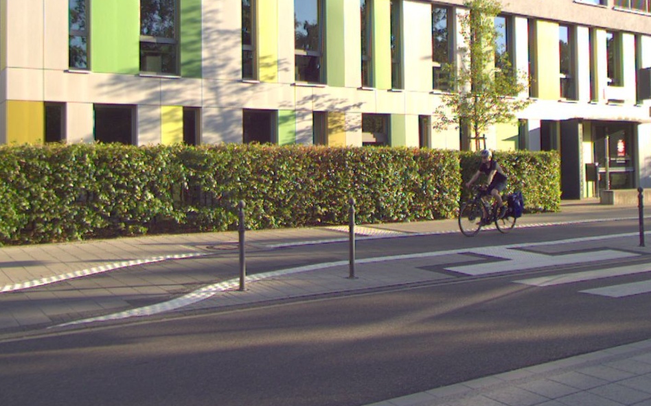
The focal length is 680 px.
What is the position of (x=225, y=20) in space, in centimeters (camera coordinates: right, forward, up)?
(-282, 1857, 492)

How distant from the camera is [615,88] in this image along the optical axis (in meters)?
28.7

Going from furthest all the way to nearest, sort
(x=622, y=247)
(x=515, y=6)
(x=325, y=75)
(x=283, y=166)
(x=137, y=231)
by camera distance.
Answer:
(x=515, y=6) > (x=325, y=75) > (x=283, y=166) > (x=137, y=231) > (x=622, y=247)

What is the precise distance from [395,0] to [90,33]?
1029 centimetres

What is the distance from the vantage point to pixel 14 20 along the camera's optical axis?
50.9ft

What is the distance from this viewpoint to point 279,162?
589 inches

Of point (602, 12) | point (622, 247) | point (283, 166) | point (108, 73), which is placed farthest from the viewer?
point (602, 12)

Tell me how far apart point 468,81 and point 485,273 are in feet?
41.2

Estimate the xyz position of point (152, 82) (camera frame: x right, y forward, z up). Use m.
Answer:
(-4.57, 17.50, 3.05)

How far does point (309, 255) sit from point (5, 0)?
10242 millimetres

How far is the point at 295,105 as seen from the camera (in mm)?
20005

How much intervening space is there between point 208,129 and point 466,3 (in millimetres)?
8298

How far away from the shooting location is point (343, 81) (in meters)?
20.9

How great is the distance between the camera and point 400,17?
72.6 feet

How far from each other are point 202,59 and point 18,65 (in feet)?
15.7

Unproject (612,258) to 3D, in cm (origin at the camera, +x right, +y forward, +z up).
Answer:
(442, 1076, -79)

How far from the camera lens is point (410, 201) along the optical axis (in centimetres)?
1721

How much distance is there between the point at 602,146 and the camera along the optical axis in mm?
28580

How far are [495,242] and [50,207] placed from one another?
8146mm

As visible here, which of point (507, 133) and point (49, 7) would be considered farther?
point (507, 133)

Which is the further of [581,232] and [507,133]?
[507,133]

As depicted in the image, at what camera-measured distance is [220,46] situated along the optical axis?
18.5 meters

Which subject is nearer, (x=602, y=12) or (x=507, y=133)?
(x=507, y=133)
